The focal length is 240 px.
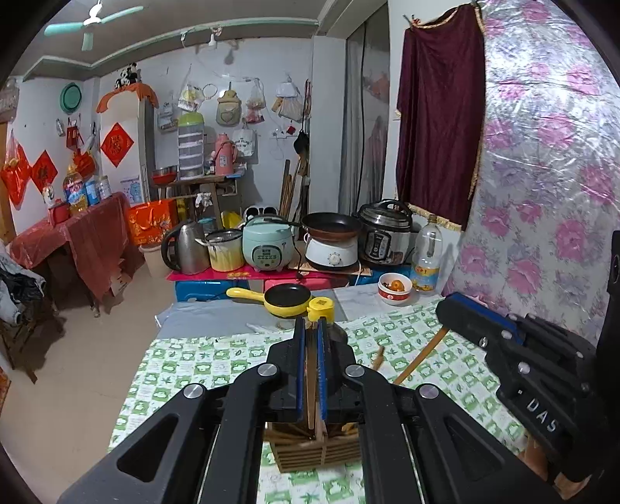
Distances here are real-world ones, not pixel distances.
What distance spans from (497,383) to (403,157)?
3.237 ft

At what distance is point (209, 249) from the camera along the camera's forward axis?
0.936m

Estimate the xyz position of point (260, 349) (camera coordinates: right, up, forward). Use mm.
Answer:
(-129, -214, 564)

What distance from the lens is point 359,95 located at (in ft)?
5.995

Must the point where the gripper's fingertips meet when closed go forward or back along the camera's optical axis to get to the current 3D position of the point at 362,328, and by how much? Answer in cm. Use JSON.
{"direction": "forward", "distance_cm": 51.2}

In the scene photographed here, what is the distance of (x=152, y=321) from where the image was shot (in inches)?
50.53

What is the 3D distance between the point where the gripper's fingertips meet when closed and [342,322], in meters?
0.567

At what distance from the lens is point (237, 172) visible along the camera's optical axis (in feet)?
6.313

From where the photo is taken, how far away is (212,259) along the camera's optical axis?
0.957m

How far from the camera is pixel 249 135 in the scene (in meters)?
1.970

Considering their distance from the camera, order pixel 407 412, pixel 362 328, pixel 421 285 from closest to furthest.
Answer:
pixel 407 412 → pixel 362 328 → pixel 421 285

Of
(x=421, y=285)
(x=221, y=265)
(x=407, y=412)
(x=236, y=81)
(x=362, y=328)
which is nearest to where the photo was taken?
(x=407, y=412)

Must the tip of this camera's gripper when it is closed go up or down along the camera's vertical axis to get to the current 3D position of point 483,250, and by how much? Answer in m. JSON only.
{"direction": "up", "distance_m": 0.079}

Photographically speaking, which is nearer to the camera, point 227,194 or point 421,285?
point 421,285

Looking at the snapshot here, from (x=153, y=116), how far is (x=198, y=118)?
681 mm

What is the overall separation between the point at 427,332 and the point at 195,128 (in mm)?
2113

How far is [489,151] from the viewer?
20.38 inches

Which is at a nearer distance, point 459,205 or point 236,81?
point 459,205

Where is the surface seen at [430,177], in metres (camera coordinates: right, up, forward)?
(0.515, 0.372, 0.892)

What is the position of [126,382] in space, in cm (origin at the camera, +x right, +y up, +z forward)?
(-95.2, -60.9, 84.0)

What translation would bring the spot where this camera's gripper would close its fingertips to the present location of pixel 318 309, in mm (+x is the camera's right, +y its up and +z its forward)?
(9, -21, 154)

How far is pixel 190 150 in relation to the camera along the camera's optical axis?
1674 mm

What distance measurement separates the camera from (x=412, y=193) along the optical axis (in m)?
1.028

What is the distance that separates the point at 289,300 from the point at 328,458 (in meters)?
0.497

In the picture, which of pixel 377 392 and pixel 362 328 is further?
pixel 362 328

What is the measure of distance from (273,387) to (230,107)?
241.8 cm

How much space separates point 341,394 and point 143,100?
2.579 m
